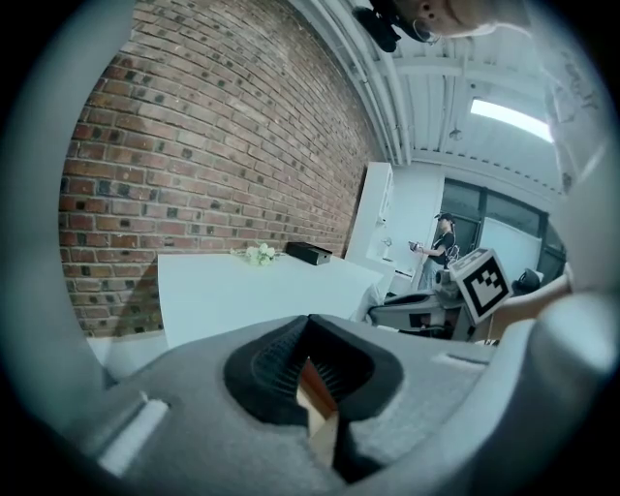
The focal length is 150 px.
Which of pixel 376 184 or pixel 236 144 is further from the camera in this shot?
pixel 376 184

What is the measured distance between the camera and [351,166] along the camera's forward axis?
4.545 feet

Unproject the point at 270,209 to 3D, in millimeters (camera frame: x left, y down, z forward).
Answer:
(217, -210, 812)

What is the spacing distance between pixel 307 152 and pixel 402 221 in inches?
90.69

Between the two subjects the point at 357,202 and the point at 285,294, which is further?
the point at 357,202

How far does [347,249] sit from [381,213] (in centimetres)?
64.0

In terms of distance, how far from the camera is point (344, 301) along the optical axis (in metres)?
0.522

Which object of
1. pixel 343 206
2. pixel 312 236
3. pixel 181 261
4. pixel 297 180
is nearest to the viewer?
pixel 181 261

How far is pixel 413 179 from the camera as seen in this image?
7.467ft

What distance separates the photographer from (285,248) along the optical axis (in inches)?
39.45

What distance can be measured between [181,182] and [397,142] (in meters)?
2.546

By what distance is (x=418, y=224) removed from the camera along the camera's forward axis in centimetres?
225.8

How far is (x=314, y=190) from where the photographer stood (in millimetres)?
1056

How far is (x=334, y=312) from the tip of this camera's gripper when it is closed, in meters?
0.371

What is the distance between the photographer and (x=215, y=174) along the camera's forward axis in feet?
1.714

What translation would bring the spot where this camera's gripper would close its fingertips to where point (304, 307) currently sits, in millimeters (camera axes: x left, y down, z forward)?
(20, 135, 320)

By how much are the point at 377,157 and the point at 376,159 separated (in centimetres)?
7.4

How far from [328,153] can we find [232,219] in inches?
35.45

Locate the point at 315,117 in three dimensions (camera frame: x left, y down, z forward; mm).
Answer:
(-46, -888, 818)

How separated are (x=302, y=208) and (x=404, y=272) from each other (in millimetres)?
1600

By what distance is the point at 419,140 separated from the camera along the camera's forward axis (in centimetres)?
187.1

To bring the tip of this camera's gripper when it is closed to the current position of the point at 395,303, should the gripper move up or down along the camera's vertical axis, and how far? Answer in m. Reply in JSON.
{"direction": "down", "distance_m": 0.043}

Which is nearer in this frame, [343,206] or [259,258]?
[259,258]

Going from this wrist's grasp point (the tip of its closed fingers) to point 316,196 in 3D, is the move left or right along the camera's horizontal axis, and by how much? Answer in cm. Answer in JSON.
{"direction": "right", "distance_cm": 5.1}

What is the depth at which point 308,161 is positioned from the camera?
913mm

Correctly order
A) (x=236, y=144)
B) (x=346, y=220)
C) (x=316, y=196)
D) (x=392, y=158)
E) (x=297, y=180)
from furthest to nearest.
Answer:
1. (x=392, y=158)
2. (x=346, y=220)
3. (x=316, y=196)
4. (x=297, y=180)
5. (x=236, y=144)

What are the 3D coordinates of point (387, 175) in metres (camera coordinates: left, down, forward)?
(-0.923, -0.822, 1.488)
